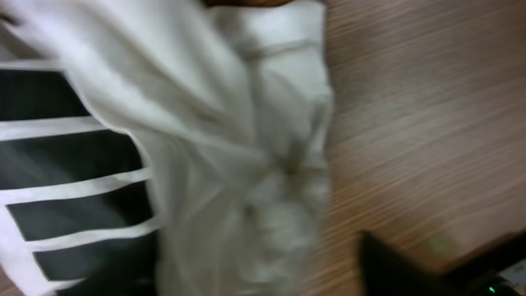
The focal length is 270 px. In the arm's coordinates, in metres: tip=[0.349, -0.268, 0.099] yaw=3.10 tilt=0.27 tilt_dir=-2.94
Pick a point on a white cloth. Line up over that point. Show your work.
White cloth: pixel (201, 80)
Where the gripper would land: (225, 149)
Error right in the picture: about -0.012 m
Error up in the picture: about 0.045 m
Picture right, in the arm's axes = (cos(yaw), sin(yaw)) = (cos(3.10), sin(3.10)) = (-0.999, 0.042)
Picture up, in the arm's axes = (-sin(yaw), cos(yaw)) = (-0.042, -0.999)
Move = error right * picture right + error up * picture up = -0.012 * (-0.999, 0.042) + 0.045 * (-0.042, -0.999) = (0.010, -0.045) m
New position = tip + move = (0.349, -0.268) + (0.010, -0.045) = (0.359, -0.313) m
Distance to move = sqrt(0.010^2 + (-0.045)^2) = 0.046 m
Lined up before moving (within 0.02 m)? 0.046 >= 0.02, so no
